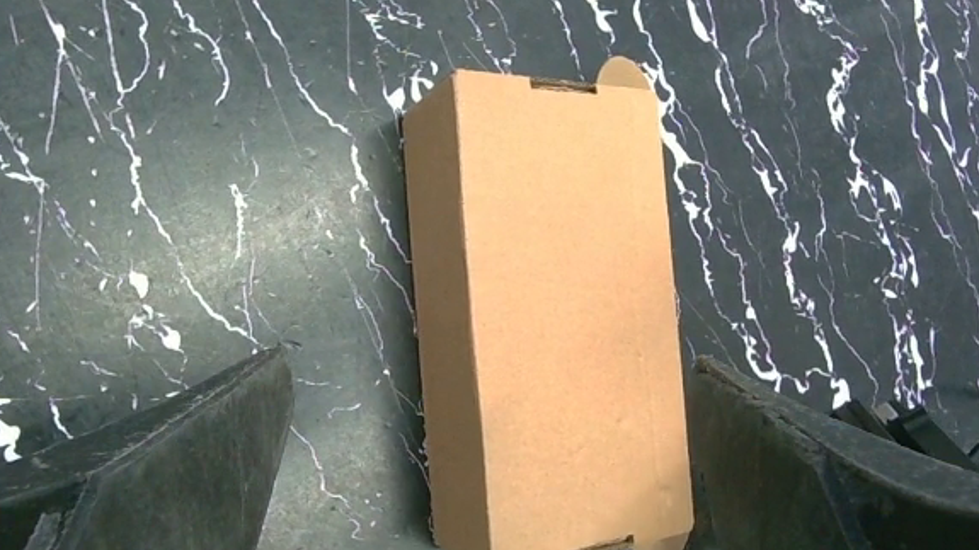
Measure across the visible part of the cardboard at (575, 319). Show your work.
Actual span ≈ 10.4 cm
Endpoints: (418, 331), (674, 312)
Span in pixels = sqrt((674 - 418)^2 + (331 - 312)^2) = 257 px
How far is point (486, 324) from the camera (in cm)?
23.4
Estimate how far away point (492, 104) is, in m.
0.242
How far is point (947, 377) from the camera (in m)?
0.467
